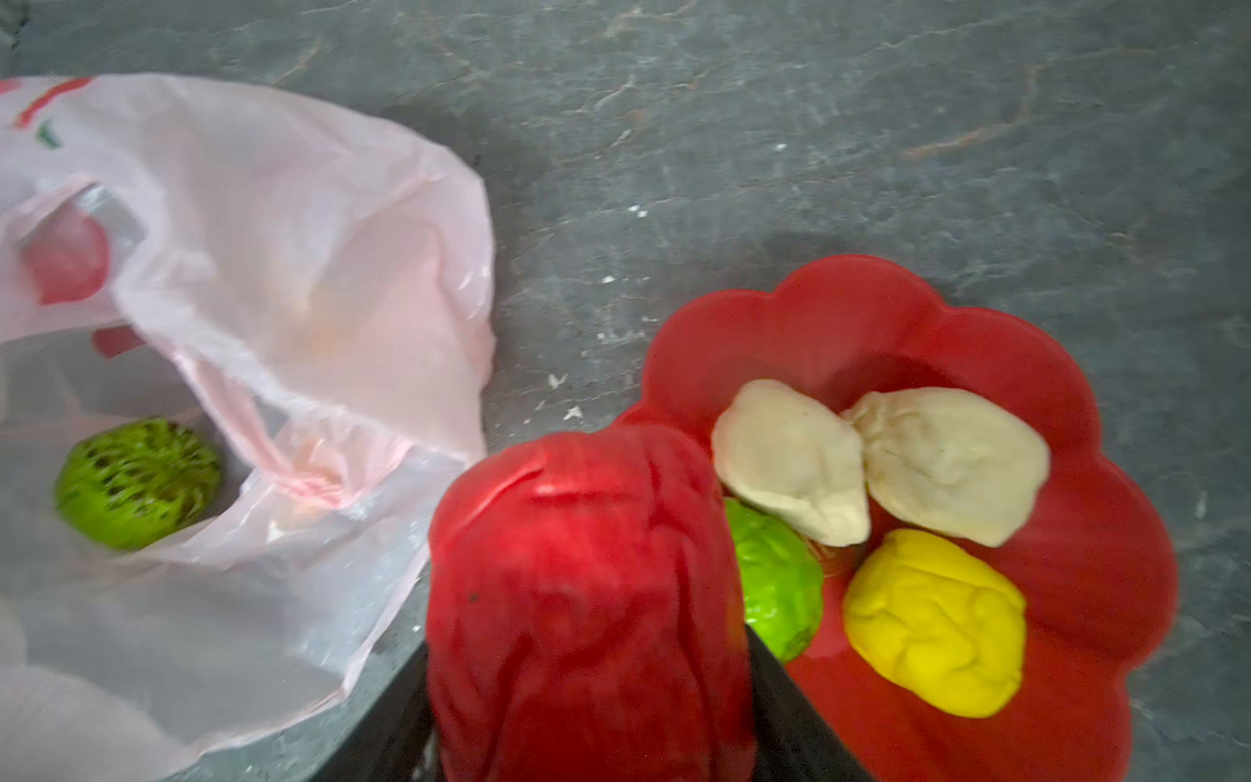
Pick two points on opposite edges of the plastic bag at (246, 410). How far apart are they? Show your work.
Actual size ≈ 29.4 cm
Edge pixels: (246, 86), (246, 741)
Size in pixels = 741 - 86 = 655 px
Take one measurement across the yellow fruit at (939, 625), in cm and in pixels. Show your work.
Actual size ≈ 6.1 cm
Edge pixels: (903, 686), (980, 560)
Size in pixels = √((980 - 903)² + (686 - 560)²) = 148 px
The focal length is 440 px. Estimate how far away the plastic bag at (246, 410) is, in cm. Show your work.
Depth = focal length · actual size / size in pixels = 440 · 29.4 / 655 = 19.7 cm
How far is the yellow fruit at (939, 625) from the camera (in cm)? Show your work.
Depth = focal length · actual size / size in pixels = 440 · 6.1 / 148 = 18.1 cm
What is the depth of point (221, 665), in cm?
24.7
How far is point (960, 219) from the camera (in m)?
0.284
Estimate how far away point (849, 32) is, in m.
0.324
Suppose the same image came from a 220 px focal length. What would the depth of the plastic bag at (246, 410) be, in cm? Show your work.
Depth = focal length · actual size / size in pixels = 220 · 29.4 / 655 = 9.9 cm
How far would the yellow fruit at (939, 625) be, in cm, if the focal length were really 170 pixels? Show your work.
Depth = focal length · actual size / size in pixels = 170 · 6.1 / 148 = 7.0 cm
